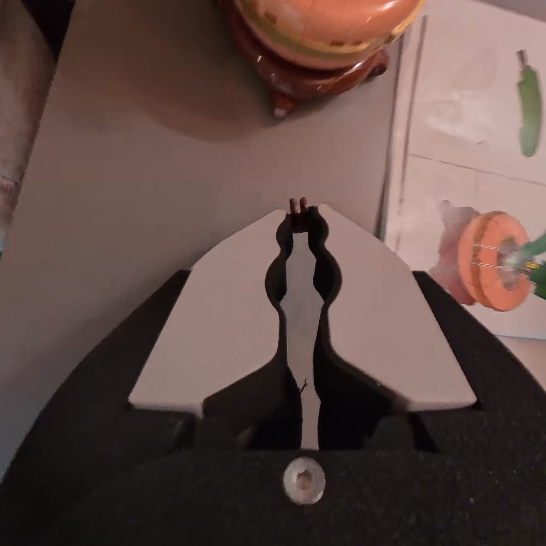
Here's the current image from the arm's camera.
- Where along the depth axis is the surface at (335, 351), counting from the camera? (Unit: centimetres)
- 7.3 cm
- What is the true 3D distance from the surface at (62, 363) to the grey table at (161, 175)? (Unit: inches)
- 3.9 in
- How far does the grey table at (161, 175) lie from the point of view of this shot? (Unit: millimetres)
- 176 mm
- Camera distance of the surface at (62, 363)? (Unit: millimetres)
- 178 mm
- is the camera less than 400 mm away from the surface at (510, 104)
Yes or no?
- Yes
